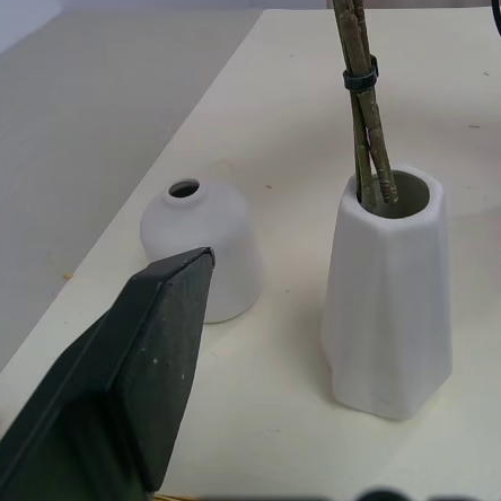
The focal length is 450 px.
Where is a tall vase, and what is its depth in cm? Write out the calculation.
Pixel: (386, 321)
Opposite edges: (327, 292), (448, 292)
Span in pixels = 448 − 327 = 121 px
Actual span ≈ 5.5 cm
Depth = focal length × actual span ÷ span in pixels = 450 × 5.5 ÷ 121 = 20.5 cm
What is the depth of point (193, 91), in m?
0.54
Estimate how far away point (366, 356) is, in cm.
21.6
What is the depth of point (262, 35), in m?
0.66
